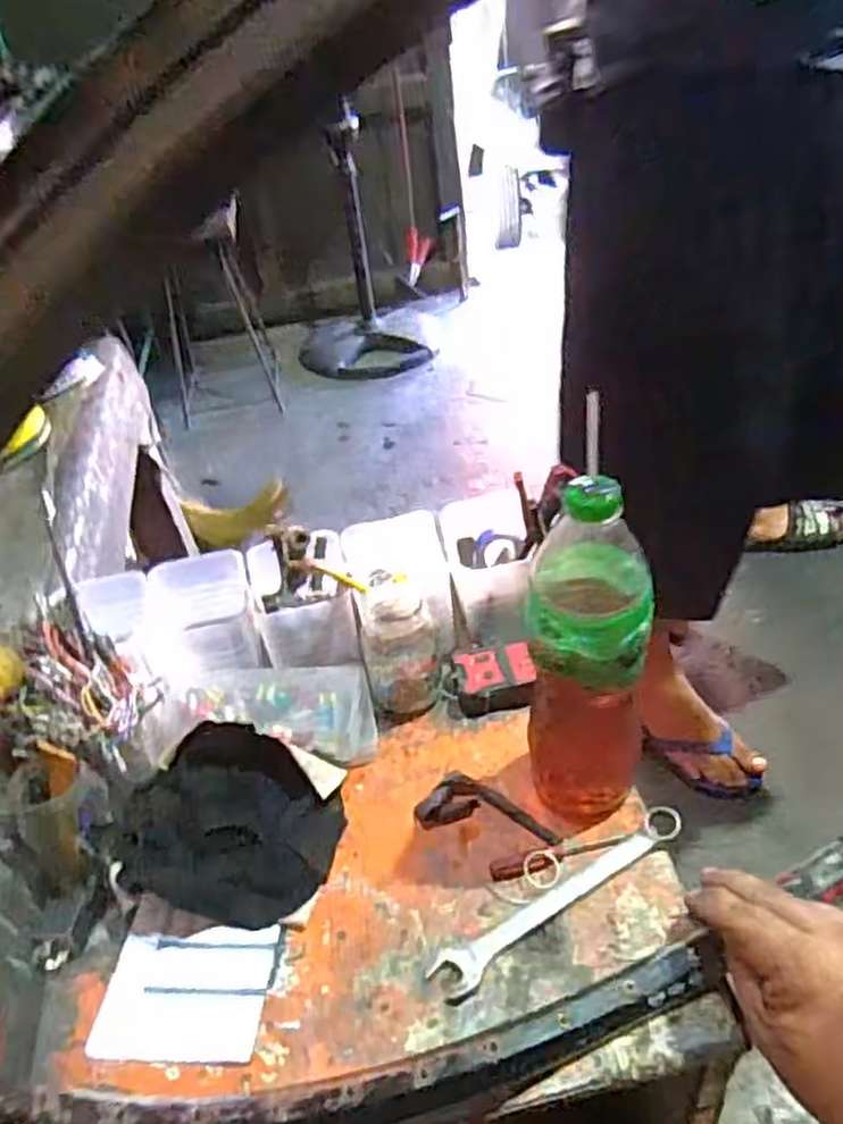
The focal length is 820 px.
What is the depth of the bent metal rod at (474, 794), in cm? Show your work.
Opposite edges: (414, 817), (562, 838)
True size ≈ 11.1 cm
Size in the image = √((562 - 414)² + (838 - 817)²) = 149 px
Depth = focal length · true size / size in the image = 820 · 11.1 / 149 = 61.1 cm
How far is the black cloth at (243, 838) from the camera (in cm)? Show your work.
Opposite edges: (134, 790), (334, 860)
True size ≈ 15.8 cm
Size in the image = √((334 - 134)² + (860 - 790)²) = 212 px
Depth = focal length · true size / size in the image = 820 · 15.8 / 212 = 61.1 cm
